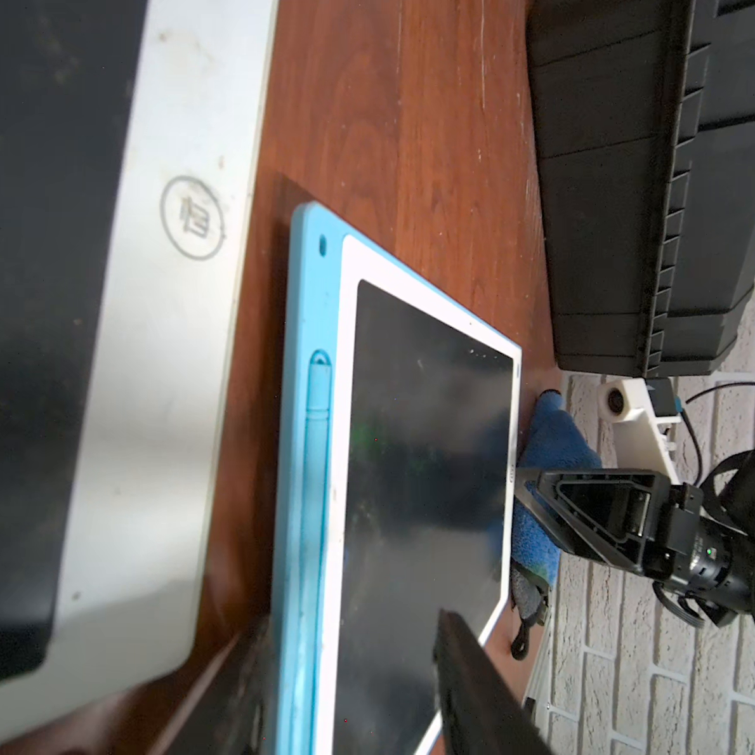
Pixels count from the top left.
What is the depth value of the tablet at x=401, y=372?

14.6 cm.

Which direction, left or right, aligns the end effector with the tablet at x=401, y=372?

Right.

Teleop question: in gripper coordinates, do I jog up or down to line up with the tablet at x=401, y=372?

Up.

